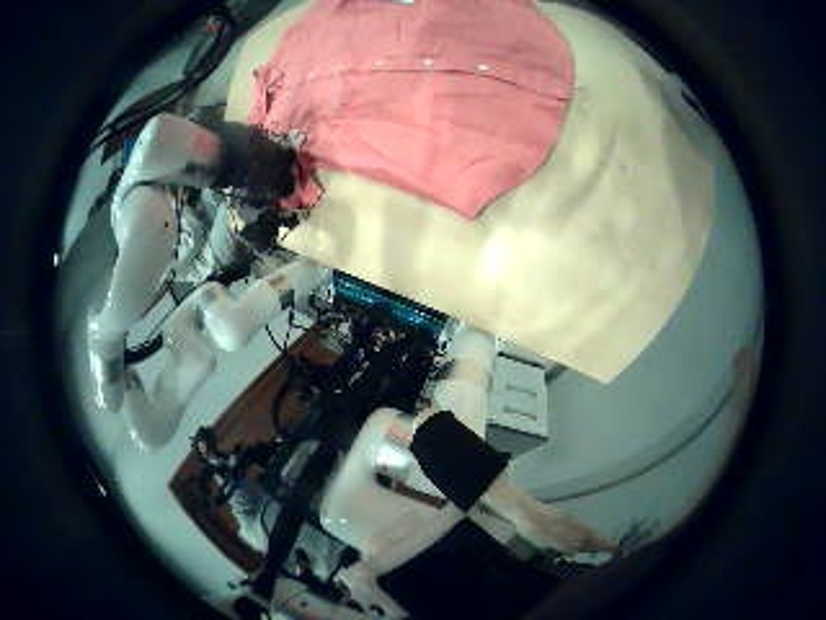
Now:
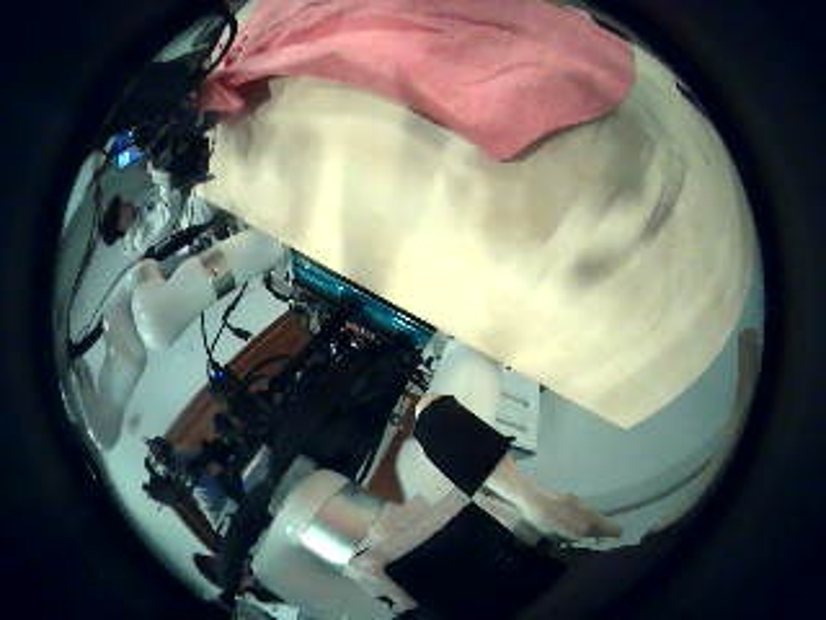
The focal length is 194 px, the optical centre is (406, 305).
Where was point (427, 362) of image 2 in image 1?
[442, 346]
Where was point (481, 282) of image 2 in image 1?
[469, 282]
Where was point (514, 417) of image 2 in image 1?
[522, 406]
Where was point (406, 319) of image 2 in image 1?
[425, 315]
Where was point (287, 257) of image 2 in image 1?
[330, 278]
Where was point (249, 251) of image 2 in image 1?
[303, 274]
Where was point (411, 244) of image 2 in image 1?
[428, 264]
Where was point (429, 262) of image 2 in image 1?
[439, 274]
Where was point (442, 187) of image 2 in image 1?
[443, 233]
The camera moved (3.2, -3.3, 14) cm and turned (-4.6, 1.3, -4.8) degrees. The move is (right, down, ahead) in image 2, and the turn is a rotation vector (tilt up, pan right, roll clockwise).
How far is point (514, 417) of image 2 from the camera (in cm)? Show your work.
Match in image 1: (522, 406)
Lens distortion: too large to triangulate
Estimated depth: about 86.8 cm
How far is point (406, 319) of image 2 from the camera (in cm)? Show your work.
Match in image 1: (425, 315)
Lens distortion: small
Without the rotation = (425, 315) rotated by (4.6, -1.3, 4.8) degrees = (420, 301)
Parallax in y = 301 - 319 = -18 px
Pixels from centre = 301 - 305 = -4 px
Depth = (focal length * move down - pixels from centre * move ahead) / parallax = (194 * (-3.3) - (-4) * 14) / (-18) = (-640.2 - (-56)) / (-18) = -584.2 / (-18) = 32.5 cm
